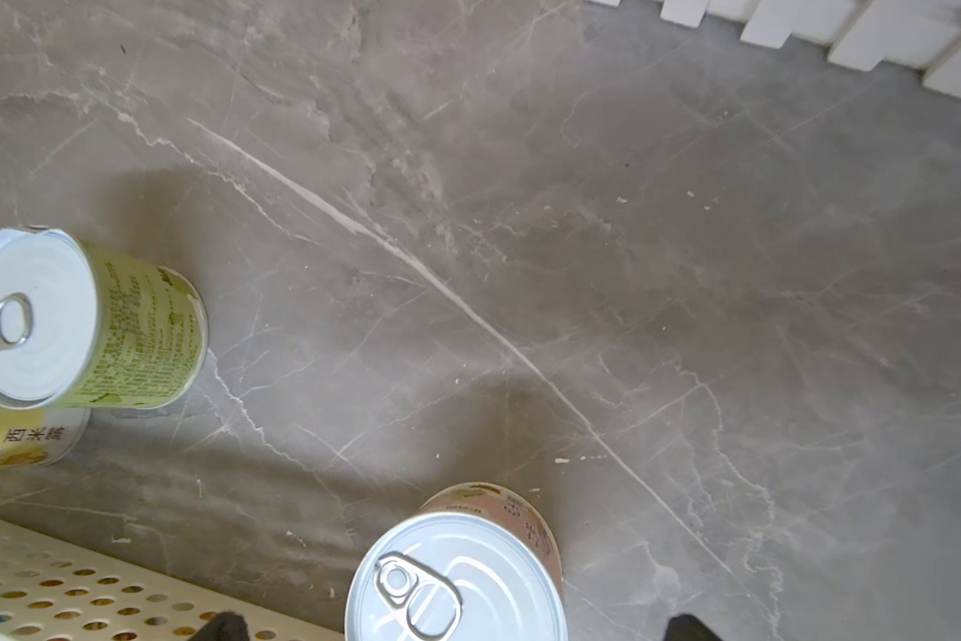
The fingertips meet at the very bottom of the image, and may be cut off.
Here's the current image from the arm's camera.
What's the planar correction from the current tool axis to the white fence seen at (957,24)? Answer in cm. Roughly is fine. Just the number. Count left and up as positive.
(-19, 13)
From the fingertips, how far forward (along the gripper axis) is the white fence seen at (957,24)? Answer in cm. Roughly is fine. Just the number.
14
